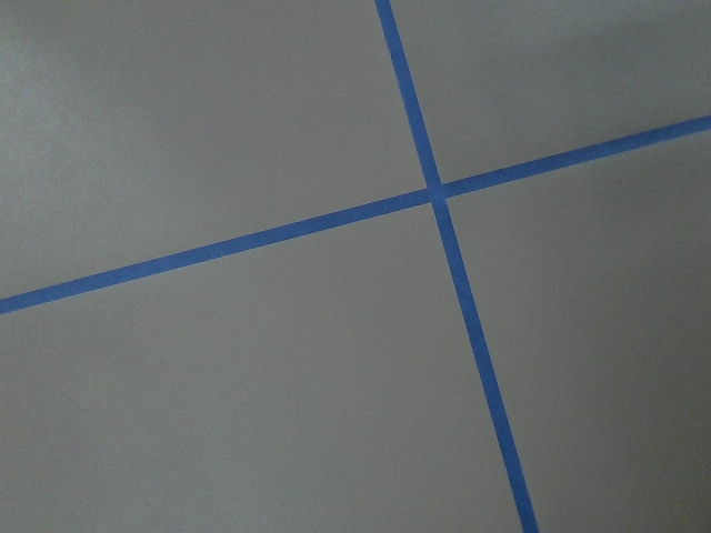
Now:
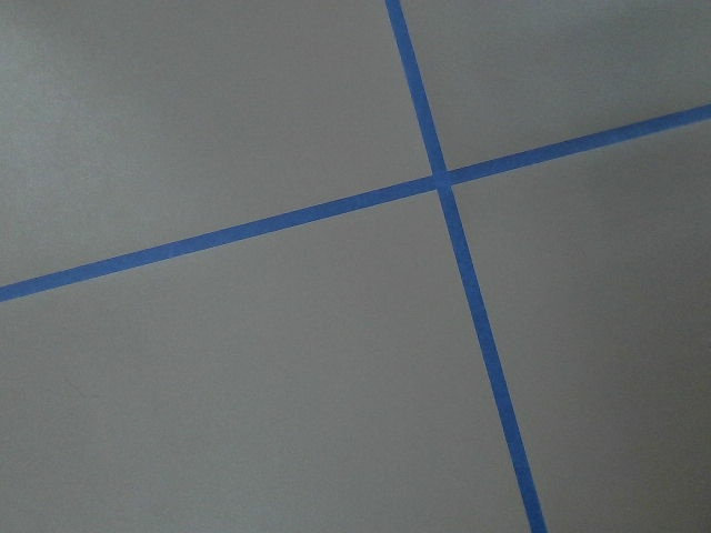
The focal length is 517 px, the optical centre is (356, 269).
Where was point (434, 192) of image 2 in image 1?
[429, 205]
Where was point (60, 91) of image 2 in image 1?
[55, 105]
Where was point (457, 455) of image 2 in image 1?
[452, 467]
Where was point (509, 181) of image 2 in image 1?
[503, 193]
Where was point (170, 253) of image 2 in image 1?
[166, 266]
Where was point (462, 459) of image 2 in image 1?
[458, 470]
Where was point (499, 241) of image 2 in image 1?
[493, 253]
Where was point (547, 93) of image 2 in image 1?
[540, 106]
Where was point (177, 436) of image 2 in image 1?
[173, 449]
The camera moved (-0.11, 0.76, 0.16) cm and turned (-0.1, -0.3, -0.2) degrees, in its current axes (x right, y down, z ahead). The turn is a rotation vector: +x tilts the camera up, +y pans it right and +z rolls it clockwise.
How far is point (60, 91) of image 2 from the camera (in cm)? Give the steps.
Same point in image 1: (55, 105)
Lens distortion: small
With the camera's turn undone = (55, 105) rotated by (0.1, 0.3, 0.2) degrees = (59, 103)
Shift in y = 103 - 91 = 12 px
Pixels from centre = 103 - 269 = -166 px
Depth = (focal length * move down - pixels from centre * move ahead) / shift = (517 * 0.76 - (-166) * 0.16) / 12 = (392.92 - (-26.56)) / 12 = 419.48 / 12 = 35.0 cm
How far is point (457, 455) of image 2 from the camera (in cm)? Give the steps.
Same point in image 1: (452, 467)
Lens distortion: small
With the camera's turn undone = (452, 467) rotated by (0.1, 0.3, 0.2) degrees = (454, 466)
Shift in y = 466 - 455 = 11 px
Pixels from centre = 466 - 269 = 197 px
Depth = (focal length * move down - pixels from centre * move ahead) / shift = (517 * 0.76 - 197 * 0.16) / 11 = (392.92 - 31.52) / 11 = 361.4 / 11 = 32.9 cm
